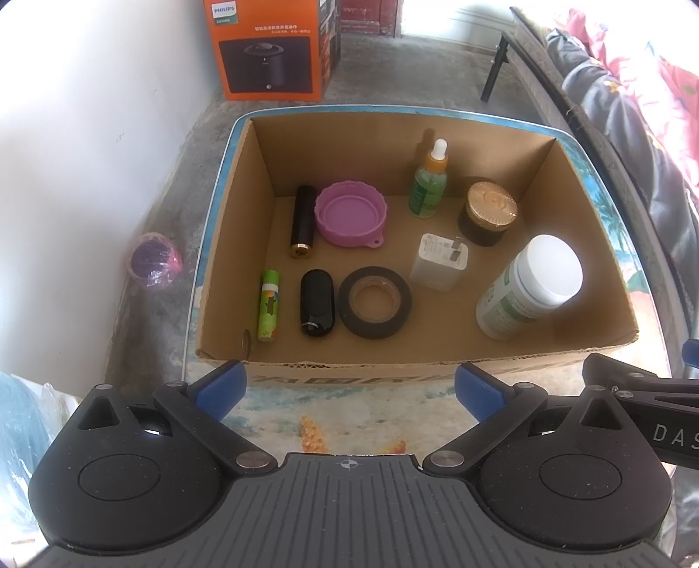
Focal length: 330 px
To grasp the purple cup, what opening width is needed? A rough figure will do. -> about 0.07 m
Compute the depth of the purple cup in camera coordinates. A rough figure will do. -> about 0.32 m
which one closer to camera, the white-capped jar or the green spray bottle located at (x=430, y=178)? -> the white-capped jar
